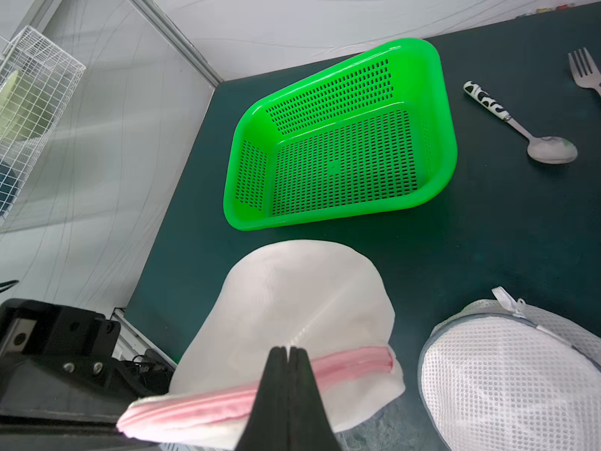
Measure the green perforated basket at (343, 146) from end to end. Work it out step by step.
Real span ~ 37.3 cm
Edges: (230, 156), (450, 115)
Span in the image = sqrt((450 - 230)**2 + (156 - 115)**2) = 224 px
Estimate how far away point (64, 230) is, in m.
0.60
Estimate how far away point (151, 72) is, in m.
0.70
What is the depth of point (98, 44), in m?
0.60
